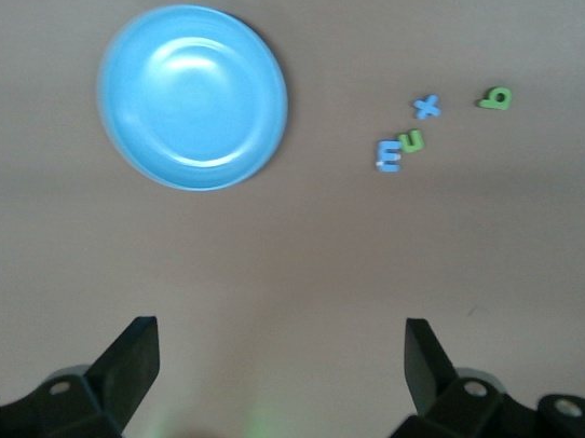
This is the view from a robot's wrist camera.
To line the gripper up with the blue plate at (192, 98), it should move 12.0 cm to the left and 13.1 cm up.
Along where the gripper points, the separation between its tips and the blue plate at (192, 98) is 31.8 cm.
